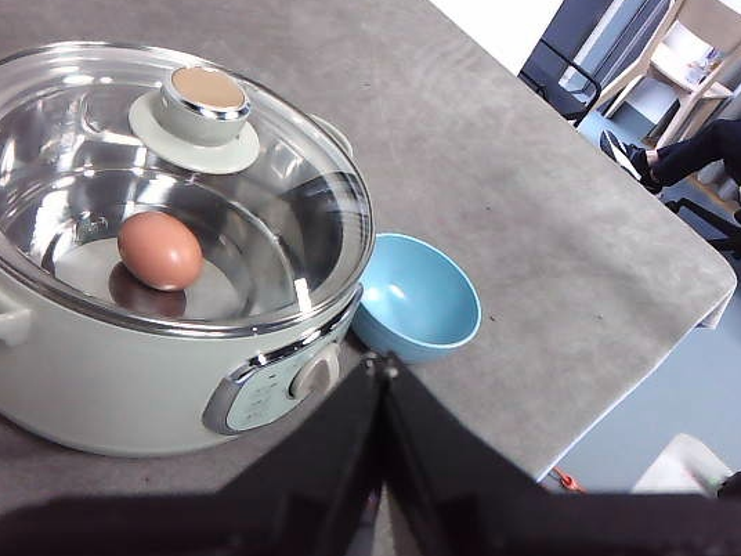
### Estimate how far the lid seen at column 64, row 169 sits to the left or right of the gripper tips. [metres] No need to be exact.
left by 0.20 metres

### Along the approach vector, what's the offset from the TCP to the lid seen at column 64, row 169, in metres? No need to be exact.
0.28 metres

